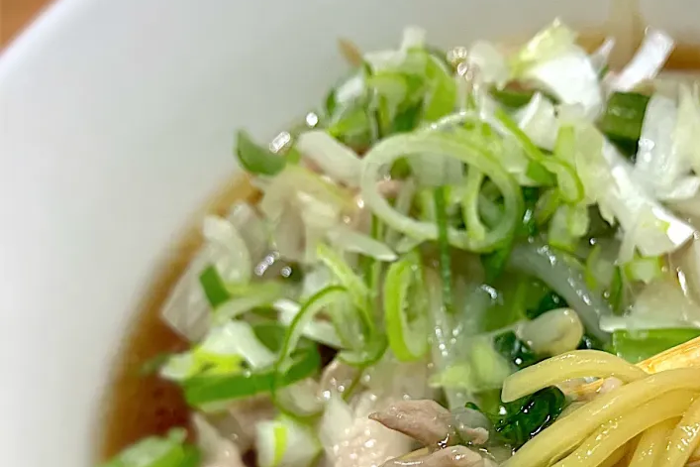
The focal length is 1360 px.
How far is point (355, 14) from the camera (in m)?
0.286
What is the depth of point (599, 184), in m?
0.261
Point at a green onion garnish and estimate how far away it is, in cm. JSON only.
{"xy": [406, 308], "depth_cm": 26.1}
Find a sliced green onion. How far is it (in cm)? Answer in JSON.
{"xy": [470, 215], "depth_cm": 25.8}
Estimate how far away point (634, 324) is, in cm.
25.1
